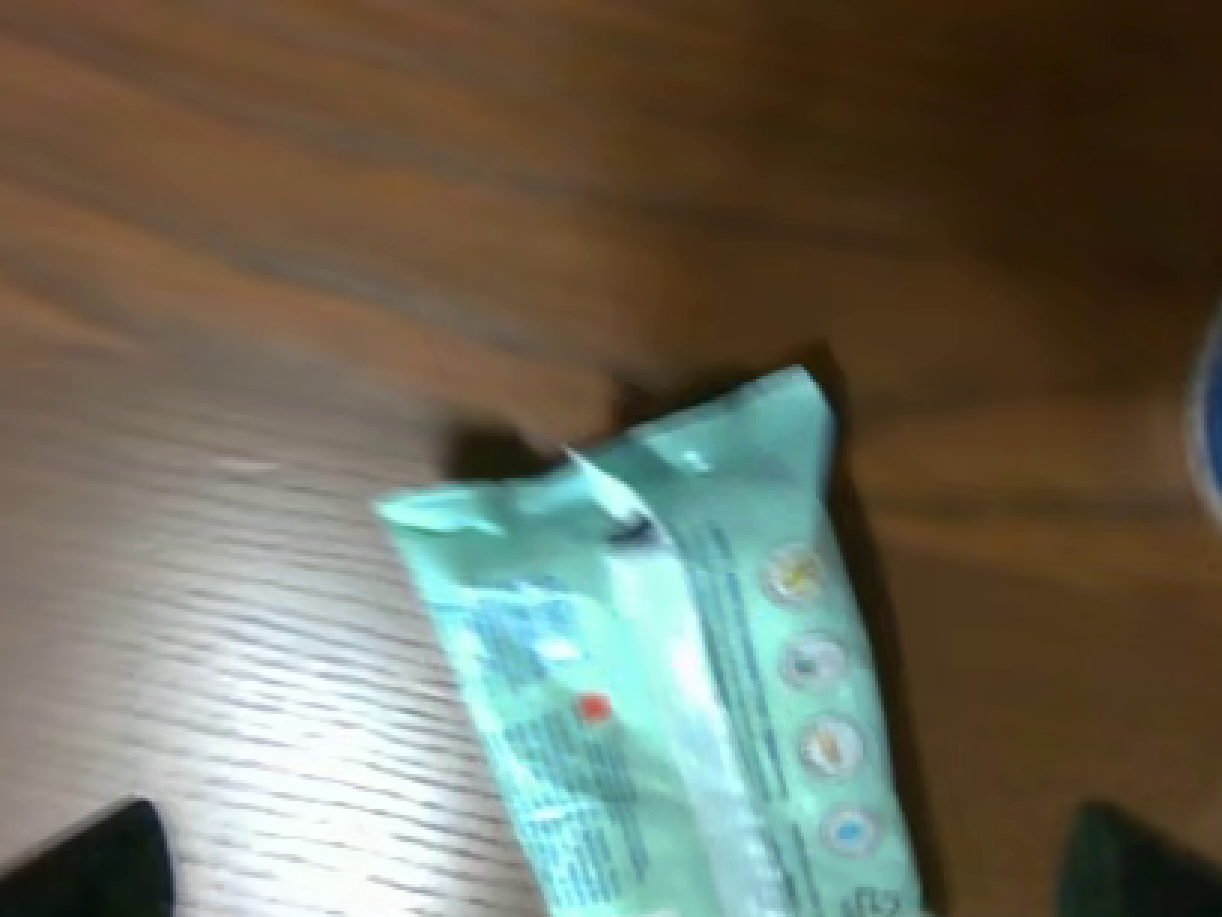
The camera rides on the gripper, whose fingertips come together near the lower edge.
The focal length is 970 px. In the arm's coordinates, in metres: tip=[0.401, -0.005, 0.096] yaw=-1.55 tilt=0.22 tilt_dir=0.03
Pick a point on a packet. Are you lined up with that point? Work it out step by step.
Packet: at (628, 577)
Where the gripper would land: (607, 640)
Offset right in the image ~ 0.004 m
Offset up in the image ~ 0.012 m
Image right, in the arm's axes = (cos(yaw), sin(yaw)) = (cos(-1.55), sin(-1.55)) = (0.021, -1.000)
Image up, in the arm's axes = (-sin(yaw), cos(yaw)) = (1.000, 0.021)
Move = offset right * image right + offset up * image up = 0.004 * (0.021, -1.000) + 0.012 * (1.000, 0.021) = (0.012, -0.004) m
New position = tip + move = (0.401, -0.005) + (0.012, -0.004) = (0.413, -0.009) m
Distance to move = sqrt(0.012**2 + (-0.004)**2) = 0.013 m
Lined up (within 0.02 m)? 0.013 < 0.02, so yes
